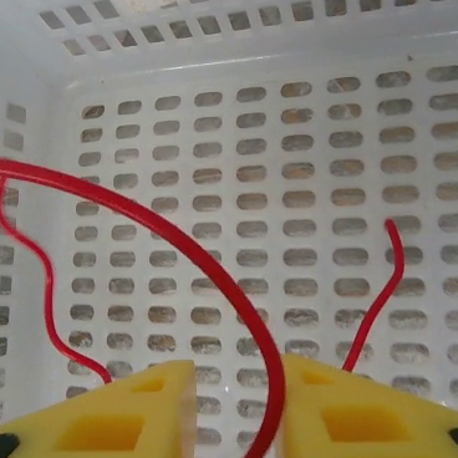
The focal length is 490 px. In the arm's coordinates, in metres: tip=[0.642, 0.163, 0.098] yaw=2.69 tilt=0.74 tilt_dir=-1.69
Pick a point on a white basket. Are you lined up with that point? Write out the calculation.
White basket: at (412, 67)
Where the gripper would land, going straight down: (289, 355)
Gap right in the image ≈ 0.045 m
Gap up in the image ≈ 0.088 m
Image right, in the arm's axes = (cos(yaw), sin(yaw)) = (cos(2.69), sin(2.69)) = (-0.900, 0.436)
Image up, in the arm's axes = (-sin(yaw), cos(yaw)) = (-0.436, -0.900)
Move = gap right × image right + gap up × image up = 0.045 × (-0.900, 0.436) + 0.088 × (-0.436, -0.900) = (-0.079, -0.060) m
New position = tip + move = (0.642, 0.163) + (-0.079, -0.060) = (0.563, 0.103) m
Distance to move = √((-0.079)² + (-0.060)²) = 0.099 m
Lined up (within 0.02 m)? 0.099 ≥ 0.02, so no
